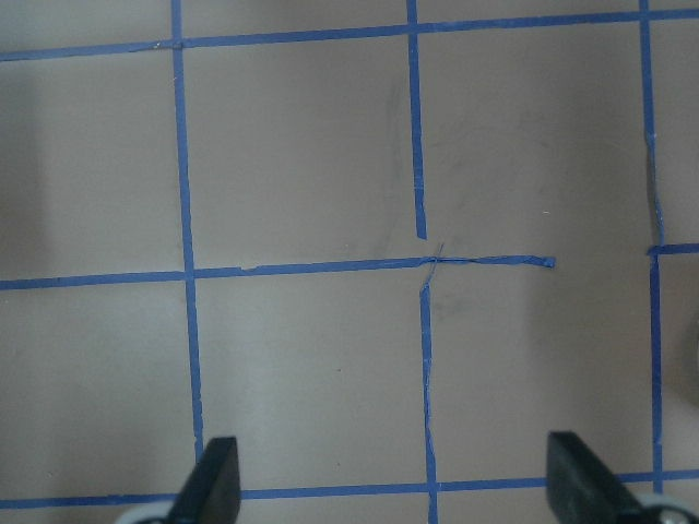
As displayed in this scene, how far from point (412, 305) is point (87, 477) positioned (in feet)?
1.30

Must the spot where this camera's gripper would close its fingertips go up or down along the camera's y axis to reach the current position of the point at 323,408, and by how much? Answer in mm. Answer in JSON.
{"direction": "down", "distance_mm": 95}

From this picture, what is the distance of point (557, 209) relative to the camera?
20.64 inches

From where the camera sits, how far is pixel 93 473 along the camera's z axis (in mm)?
544

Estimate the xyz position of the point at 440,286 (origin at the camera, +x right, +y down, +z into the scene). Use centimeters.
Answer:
(9.4, 2.3, 52.9)

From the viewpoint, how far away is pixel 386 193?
52.6 centimetres

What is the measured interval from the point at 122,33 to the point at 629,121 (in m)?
0.53

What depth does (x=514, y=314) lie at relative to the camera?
529 millimetres

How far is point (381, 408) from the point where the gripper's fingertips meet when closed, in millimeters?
388

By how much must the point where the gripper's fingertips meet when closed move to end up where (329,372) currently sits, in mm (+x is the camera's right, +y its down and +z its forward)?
(-35, 57, 375)

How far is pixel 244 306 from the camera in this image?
534mm

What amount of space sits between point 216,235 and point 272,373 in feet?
0.52

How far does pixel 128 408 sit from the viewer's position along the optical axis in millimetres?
540

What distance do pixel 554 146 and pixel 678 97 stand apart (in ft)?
0.45

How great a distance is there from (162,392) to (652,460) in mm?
525

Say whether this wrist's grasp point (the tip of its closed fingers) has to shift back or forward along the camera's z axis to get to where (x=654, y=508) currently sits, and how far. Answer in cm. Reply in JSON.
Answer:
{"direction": "back", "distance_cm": 5.3}

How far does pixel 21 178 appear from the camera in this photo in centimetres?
53.2

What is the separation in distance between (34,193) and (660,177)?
65.3cm

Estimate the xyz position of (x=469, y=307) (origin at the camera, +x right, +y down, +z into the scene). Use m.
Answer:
(0.123, 0.045, 0.530)

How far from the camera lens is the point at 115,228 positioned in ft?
1.75

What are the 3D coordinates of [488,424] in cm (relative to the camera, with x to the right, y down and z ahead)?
(14.5, 16.9, 53.4)

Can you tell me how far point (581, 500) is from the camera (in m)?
0.12
